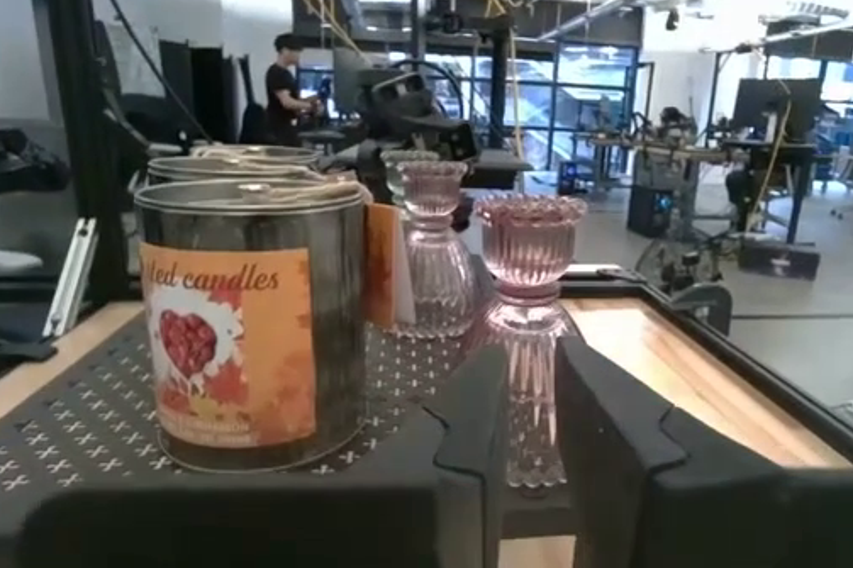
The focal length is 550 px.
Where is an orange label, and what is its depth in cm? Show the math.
Position in the image: (228, 312)
Edge pixels: (150, 348), (311, 338)
Size in the image = √((311 - 150)² + (348 - 338)²) = 161 px
True size ≈ 5.5 cm
Depth = focal length · true size / size in the image = 550 · 5.5 / 161 = 18.8 cm
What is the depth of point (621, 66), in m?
5.493
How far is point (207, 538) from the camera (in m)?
0.036
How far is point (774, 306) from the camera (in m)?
3.438
